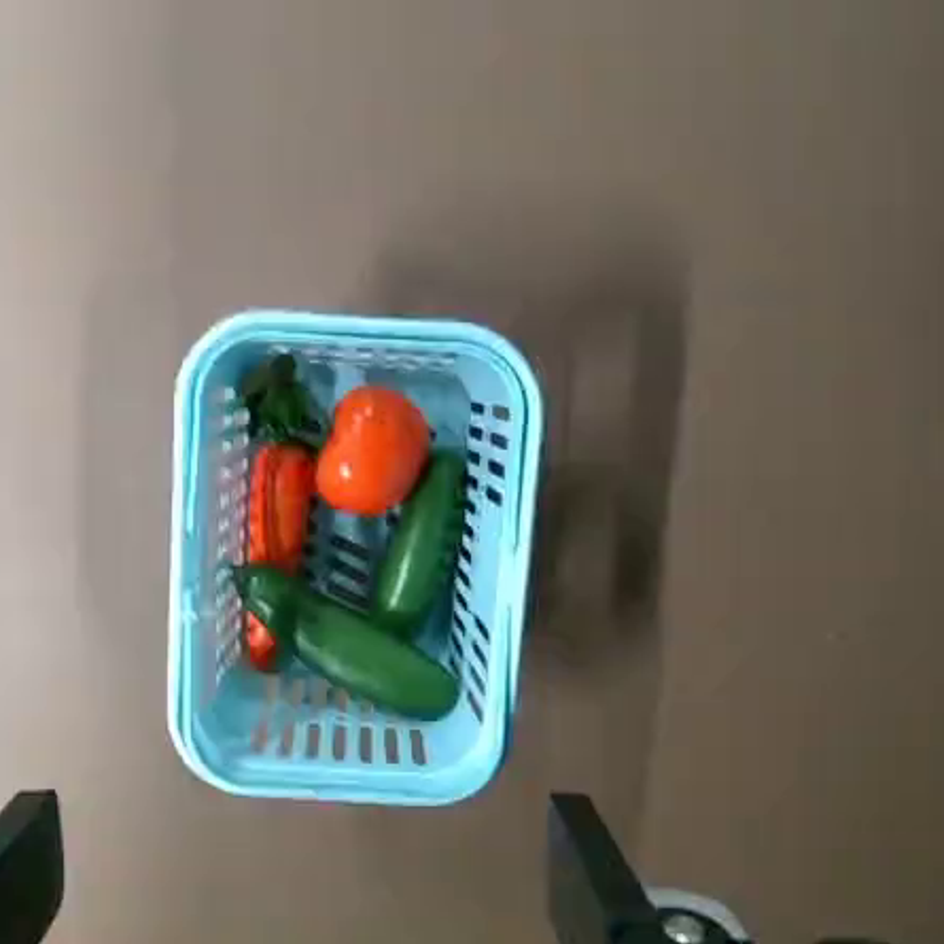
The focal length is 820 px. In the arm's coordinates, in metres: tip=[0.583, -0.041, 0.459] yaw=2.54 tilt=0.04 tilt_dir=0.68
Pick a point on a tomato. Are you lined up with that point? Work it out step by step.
Tomato: pixel (372, 448)
Spot straight below the gripper: (350, 506)
Gap right in the picture: about 0.014 m
Gap up in the picture: about 0.039 m
Picture right, in the arm's axes = (cos(yaw), sin(yaw)) = (cos(2.54), sin(2.54)) = (-0.824, 0.566)
Picture up, in the arm's axes = (-sin(yaw), cos(yaw)) = (-0.566, -0.824)
Move = gap right * picture right + gap up * picture up = 0.014 * (-0.824, 0.566) + 0.039 * (-0.566, -0.824) = (-0.034, -0.024) m
Goal = tip + move = (0.583, -0.041) + (-0.034, -0.024) = (0.549, -0.065) m
Length of the move = sqrt((-0.034)^2 + (-0.024)^2) = 0.042 m
Lined up (within 0.02 m)? 0.042 >= 0.02, so no
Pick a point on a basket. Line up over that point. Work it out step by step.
Basket: pixel (348, 735)
Spot straight below the gripper: (350, 506)
Gap right in the picture: about -0.001 m
Gap up in the picture: about -0.145 m
Picture right, in the arm's axes = (cos(yaw), sin(yaw)) = (cos(2.54), sin(2.54)) = (-0.824, 0.566)
Picture up, in the arm's axes = (-sin(yaw), cos(yaw)) = (-0.566, -0.824)
Move = gap right * picture right + gap up * picture up = -0.001 * (-0.824, 0.566) + (-0.145) * (-0.566, -0.824) = (0.083, 0.119) m
Goal = tip + move = (0.583, -0.041) + (0.083, 0.119) = (0.666, 0.078) m
Length of the move = sqrt(0.083^2 + 0.119^2) = 0.145 m
Lined up before moving (within 0.02 m)? 0.145 >= 0.02, so no
